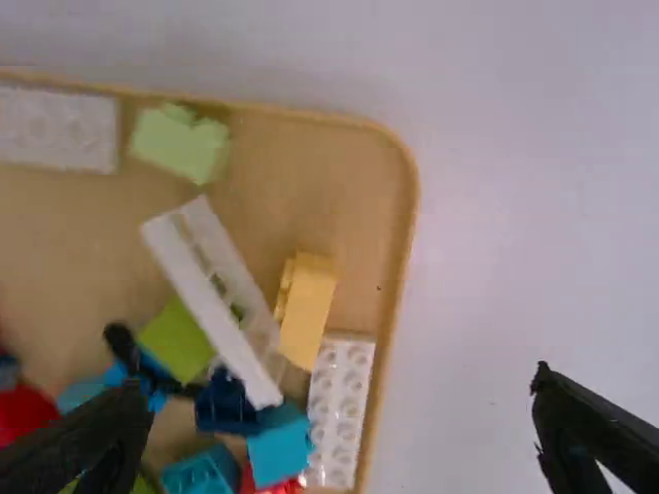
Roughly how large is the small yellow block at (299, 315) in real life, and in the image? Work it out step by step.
Physical size ≈ 5.1 cm
Opposite edges: (288, 359), (315, 255)
Size in the image = √((315 - 288)² + (359 - 255)²) = 107 px
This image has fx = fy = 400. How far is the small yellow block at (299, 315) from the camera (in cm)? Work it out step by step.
Depth = focal length · physical size / size in the image = 400 · 5.1 / 107 = 19.1 cm
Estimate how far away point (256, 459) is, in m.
0.206
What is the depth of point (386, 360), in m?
0.224
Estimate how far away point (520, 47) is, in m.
0.189
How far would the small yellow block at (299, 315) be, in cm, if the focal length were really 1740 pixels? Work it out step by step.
Depth = focal length · physical size / size in the image = 1740 · 5.1 / 107 = 82.9 cm
